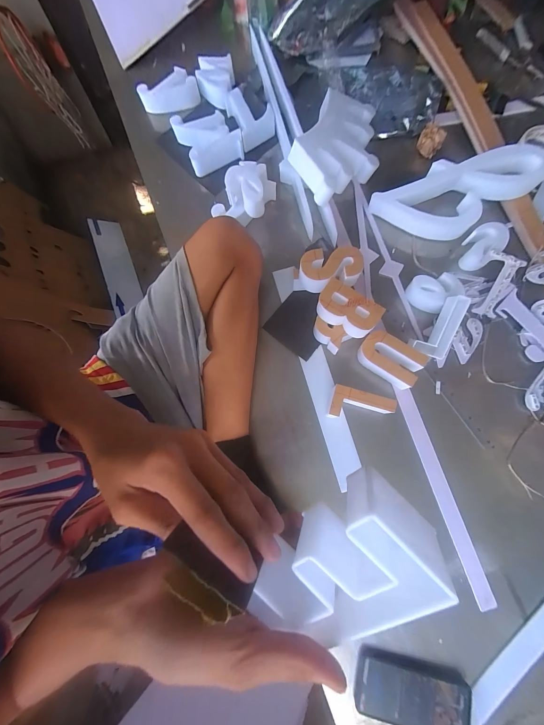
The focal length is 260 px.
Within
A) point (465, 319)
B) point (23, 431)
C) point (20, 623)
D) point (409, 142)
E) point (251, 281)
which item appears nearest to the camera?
point (20, 623)

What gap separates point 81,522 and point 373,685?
1.643ft

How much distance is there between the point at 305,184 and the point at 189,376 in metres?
0.450

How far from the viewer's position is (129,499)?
165 mm

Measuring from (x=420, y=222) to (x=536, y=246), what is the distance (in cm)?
23.5

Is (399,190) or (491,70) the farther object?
(491,70)

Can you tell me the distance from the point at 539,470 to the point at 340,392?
0.384m

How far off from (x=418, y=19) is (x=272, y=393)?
97.4cm

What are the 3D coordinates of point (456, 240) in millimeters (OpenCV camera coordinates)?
(394, -257, 563)

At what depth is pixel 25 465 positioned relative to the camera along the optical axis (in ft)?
0.724

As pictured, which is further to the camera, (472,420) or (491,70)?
(491,70)

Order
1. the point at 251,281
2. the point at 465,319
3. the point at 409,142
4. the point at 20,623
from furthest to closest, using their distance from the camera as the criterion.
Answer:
the point at 409,142, the point at 465,319, the point at 251,281, the point at 20,623

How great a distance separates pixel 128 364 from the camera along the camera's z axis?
0.443m

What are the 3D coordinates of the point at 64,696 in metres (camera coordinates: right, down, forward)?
(-0.513, 0.830, 0.626)

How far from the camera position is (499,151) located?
1.718 feet

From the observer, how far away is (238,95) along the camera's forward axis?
0.660 meters

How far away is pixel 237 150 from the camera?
0.623 metres

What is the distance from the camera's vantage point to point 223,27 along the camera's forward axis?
828mm

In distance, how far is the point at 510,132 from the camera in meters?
0.621

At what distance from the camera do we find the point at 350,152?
0.564 meters

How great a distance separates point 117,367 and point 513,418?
71.3 cm

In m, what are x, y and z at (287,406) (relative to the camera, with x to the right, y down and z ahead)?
(0.030, 0.087, 0.505)

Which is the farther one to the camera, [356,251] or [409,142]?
[409,142]
